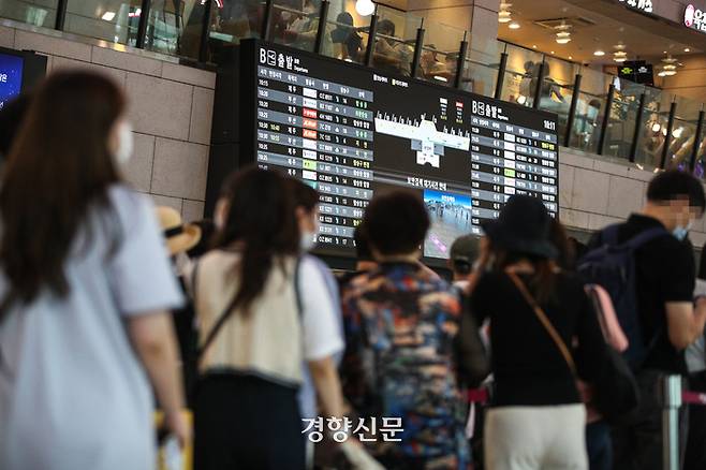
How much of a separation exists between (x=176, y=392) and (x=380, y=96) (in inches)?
336

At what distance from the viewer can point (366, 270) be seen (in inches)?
176

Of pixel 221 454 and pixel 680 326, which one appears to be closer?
pixel 221 454

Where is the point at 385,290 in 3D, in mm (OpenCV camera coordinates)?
(109, 184, 4219)

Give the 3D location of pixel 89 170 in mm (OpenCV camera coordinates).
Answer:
(-582, -143, 2803)

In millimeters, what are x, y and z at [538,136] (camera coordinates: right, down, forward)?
(1880, -997, 12883)

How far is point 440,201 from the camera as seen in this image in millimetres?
11500

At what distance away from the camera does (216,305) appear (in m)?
3.73

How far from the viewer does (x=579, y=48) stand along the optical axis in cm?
2211

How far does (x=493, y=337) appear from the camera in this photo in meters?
4.59

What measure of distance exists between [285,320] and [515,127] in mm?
9170

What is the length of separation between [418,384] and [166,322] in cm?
150

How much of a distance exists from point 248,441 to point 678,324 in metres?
2.30

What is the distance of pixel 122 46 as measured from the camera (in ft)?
34.4

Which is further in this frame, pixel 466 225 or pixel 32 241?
pixel 466 225

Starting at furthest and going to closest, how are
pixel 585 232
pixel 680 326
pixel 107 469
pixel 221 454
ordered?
1. pixel 585 232
2. pixel 680 326
3. pixel 221 454
4. pixel 107 469

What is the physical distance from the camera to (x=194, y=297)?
150 inches

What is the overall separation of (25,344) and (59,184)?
1.21 feet

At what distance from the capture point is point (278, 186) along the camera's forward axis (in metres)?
3.81

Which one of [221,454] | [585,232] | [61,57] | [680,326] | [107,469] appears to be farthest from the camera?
[585,232]

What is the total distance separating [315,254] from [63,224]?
7.61 meters

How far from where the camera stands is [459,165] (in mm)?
11812

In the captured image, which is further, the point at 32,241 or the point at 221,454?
the point at 221,454
